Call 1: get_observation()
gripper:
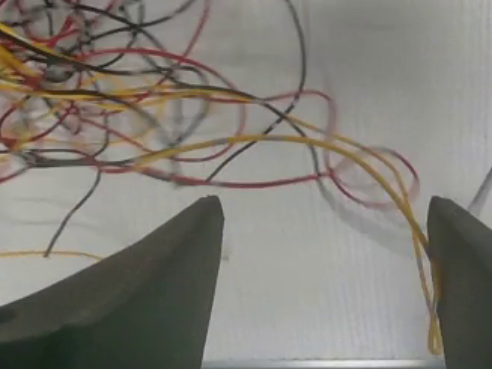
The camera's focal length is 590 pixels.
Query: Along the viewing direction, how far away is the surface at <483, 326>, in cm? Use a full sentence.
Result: The z-distance from the camera to the surface at <483, 326> is 9.2 cm.
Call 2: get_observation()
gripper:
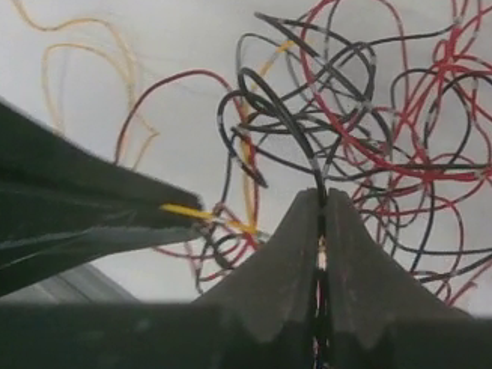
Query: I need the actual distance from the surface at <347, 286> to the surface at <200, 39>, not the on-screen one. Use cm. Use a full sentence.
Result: The distance from the surface at <347, 286> to the surface at <200, 39> is 29.0 cm.
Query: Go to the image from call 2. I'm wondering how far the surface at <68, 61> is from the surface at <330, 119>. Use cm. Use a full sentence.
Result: The Euclidean distance from the surface at <330, 119> to the surface at <68, 61> measures 20.8 cm.
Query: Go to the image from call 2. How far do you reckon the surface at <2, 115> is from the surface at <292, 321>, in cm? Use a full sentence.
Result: The actual distance between the surface at <2, 115> and the surface at <292, 321> is close to 9.8 cm.
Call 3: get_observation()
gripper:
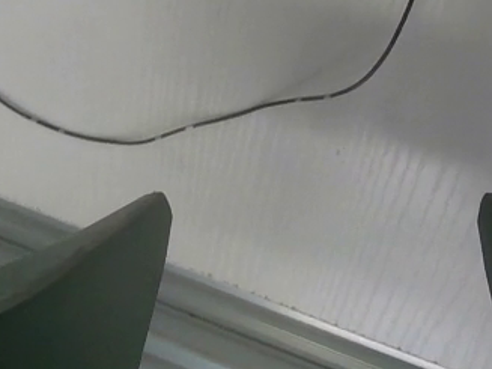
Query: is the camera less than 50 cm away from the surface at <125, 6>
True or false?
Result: true
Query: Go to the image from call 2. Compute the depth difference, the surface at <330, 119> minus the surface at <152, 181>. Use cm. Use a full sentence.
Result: The depth of the surface at <330, 119> exceeds that of the surface at <152, 181> by 13.6 cm.
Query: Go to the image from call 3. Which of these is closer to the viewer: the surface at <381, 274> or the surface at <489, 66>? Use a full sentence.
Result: The surface at <381, 274> and the surface at <489, 66> differ in depth, and the closer of them is the surface at <489, 66>.
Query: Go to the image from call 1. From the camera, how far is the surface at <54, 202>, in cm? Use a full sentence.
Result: The distance from the camera to the surface at <54, 202> is 29.9 cm.
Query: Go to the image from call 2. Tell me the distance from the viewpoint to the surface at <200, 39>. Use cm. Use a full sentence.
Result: Measured from the camera, the surface at <200, 39> is 35.5 cm away.
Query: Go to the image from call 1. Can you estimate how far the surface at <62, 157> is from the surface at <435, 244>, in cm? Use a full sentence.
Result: The segment joining the surface at <435, 244> and the surface at <62, 157> has a length of 20.3 cm.
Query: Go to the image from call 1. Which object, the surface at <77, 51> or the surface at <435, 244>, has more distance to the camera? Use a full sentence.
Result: Looking at the surface at <77, 51> and the surface at <435, 244>, the one further back is the surface at <77, 51>.
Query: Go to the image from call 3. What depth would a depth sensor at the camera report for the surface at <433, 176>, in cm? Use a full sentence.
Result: The distance between the lens and the surface at <433, 176> is 19.5 cm.
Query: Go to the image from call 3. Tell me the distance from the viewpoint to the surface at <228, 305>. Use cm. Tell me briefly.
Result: The depth of the surface at <228, 305> is 25.0 cm.
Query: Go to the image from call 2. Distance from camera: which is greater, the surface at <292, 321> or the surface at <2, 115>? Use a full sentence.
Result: Between the surface at <292, 321> and the surface at <2, 115>, the more distant from the lens is the surface at <2, 115>.
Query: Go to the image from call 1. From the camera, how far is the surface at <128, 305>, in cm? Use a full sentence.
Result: Looking through the camera, the surface at <128, 305> is about 8.7 cm away.
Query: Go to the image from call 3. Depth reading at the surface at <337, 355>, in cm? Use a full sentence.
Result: Seen from the camera, the surface at <337, 355> lies at a depth of 24.0 cm.
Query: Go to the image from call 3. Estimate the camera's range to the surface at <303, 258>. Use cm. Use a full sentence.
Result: From the look of it, the surface at <303, 258> is 22.7 cm from the camera.
